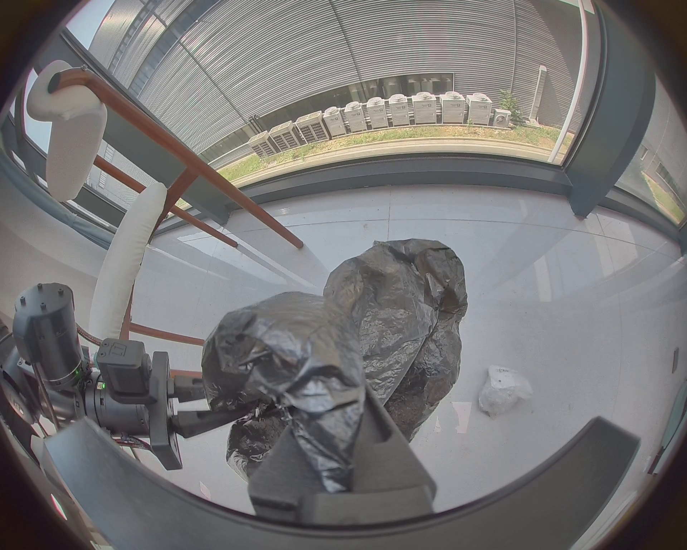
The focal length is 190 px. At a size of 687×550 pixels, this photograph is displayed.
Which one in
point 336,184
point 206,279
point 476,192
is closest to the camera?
point 476,192

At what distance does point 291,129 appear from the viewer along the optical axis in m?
0.507

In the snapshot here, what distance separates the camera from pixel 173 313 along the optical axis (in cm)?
77.1

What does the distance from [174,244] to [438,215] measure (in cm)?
155.8

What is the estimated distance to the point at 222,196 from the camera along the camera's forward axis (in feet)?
2.585

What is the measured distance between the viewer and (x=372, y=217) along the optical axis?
0.557m

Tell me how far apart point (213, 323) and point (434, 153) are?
1013mm

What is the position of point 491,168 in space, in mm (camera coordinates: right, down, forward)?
(454, -327, 420)

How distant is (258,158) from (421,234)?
67.5 cm

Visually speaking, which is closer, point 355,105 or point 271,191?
point 355,105

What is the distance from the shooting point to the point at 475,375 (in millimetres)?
333

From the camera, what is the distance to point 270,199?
0.722m

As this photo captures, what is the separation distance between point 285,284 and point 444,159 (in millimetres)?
647

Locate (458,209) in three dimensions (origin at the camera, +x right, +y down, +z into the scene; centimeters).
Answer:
(34.2, -19.6, 47.3)

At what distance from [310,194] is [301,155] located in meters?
0.150

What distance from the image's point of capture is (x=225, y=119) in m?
0.468

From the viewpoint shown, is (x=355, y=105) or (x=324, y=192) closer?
(x=355, y=105)

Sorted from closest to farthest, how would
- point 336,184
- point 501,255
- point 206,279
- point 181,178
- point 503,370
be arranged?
point 181,178 < point 503,370 < point 501,255 < point 336,184 < point 206,279

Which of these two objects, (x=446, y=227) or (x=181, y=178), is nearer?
(x=181, y=178)

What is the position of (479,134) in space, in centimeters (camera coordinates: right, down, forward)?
(40.9, -42.1, 38.9)

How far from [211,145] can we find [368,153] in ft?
2.081

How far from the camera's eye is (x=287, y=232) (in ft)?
1.722

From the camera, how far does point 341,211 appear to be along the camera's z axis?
0.603 m
